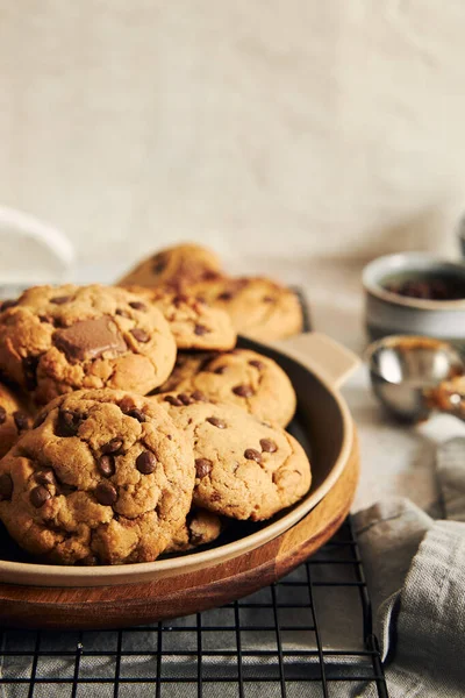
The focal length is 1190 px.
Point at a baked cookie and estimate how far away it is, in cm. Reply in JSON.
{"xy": [240, 460], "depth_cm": 51.7}
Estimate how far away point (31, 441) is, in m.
0.50
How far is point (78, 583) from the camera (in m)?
0.48
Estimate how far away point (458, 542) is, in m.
0.54
